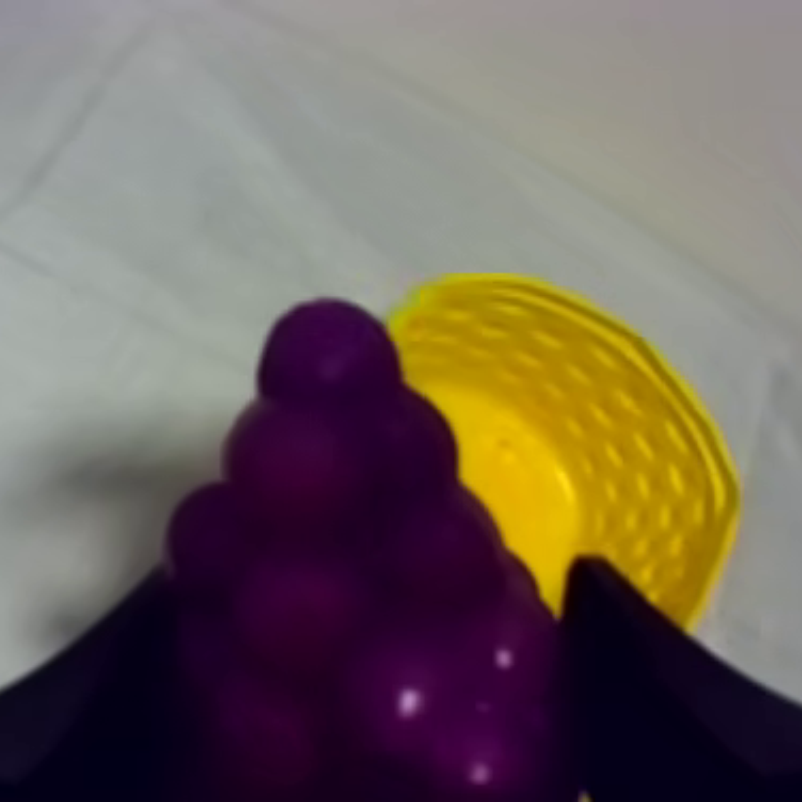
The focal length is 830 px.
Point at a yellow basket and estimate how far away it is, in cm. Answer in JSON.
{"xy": [596, 468], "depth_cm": 40.6}
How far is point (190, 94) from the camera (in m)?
0.44
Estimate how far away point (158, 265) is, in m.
0.41
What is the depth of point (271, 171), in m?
0.44
